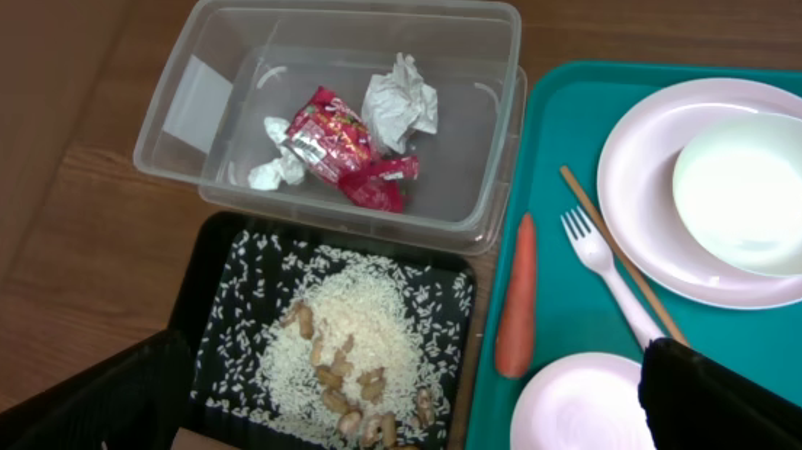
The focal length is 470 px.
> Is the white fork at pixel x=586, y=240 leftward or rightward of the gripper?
Right.
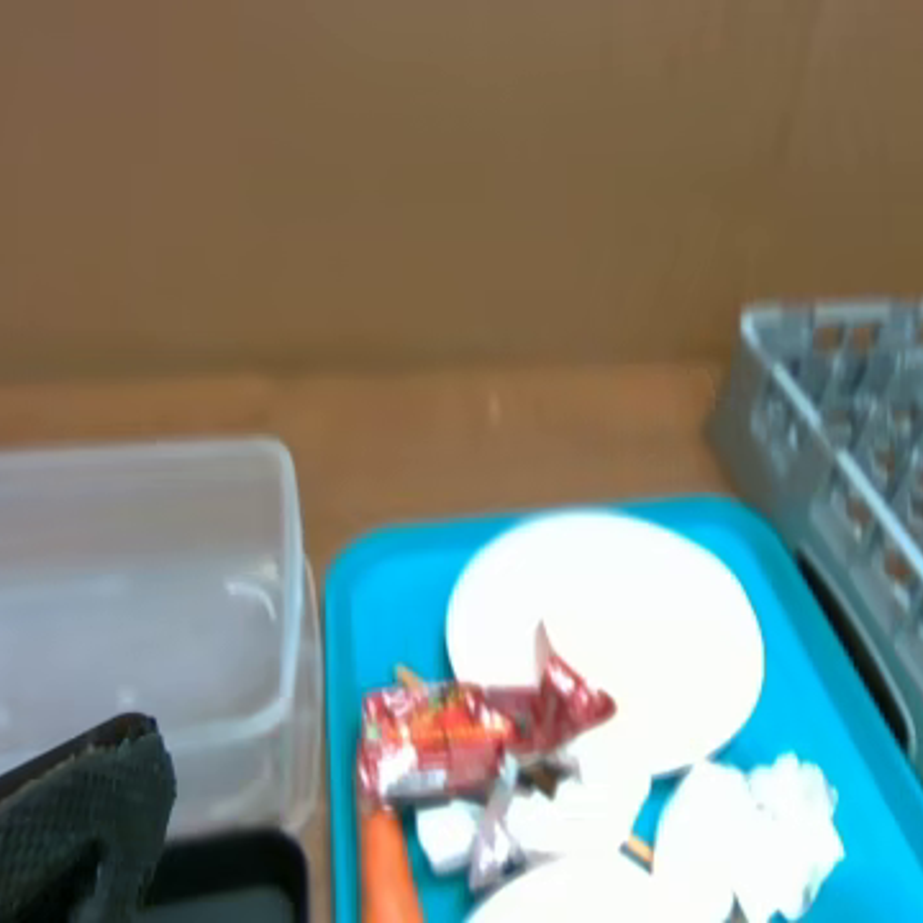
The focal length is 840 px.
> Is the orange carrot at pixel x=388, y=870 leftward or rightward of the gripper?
Left.
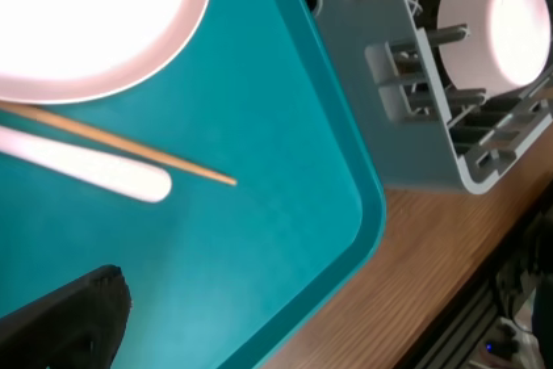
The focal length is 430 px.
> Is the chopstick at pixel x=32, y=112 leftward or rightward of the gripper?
Left.
